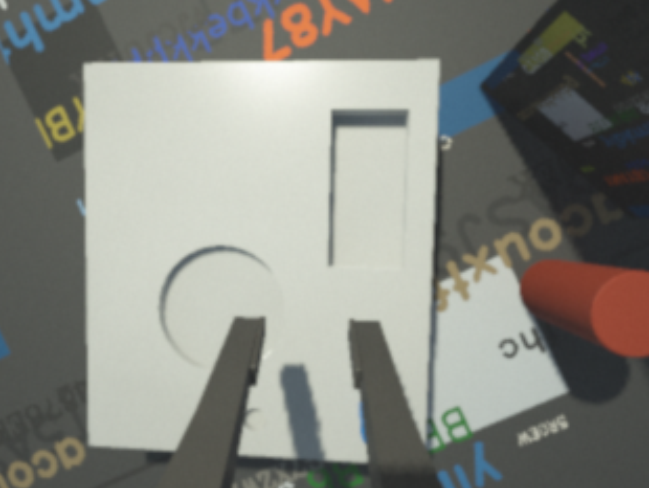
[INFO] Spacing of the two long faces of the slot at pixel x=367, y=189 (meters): 0.027
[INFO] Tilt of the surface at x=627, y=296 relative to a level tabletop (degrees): 0
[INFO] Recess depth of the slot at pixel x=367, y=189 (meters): 0.008
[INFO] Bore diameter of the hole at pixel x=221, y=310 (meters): 0.047
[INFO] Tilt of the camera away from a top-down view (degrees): 3
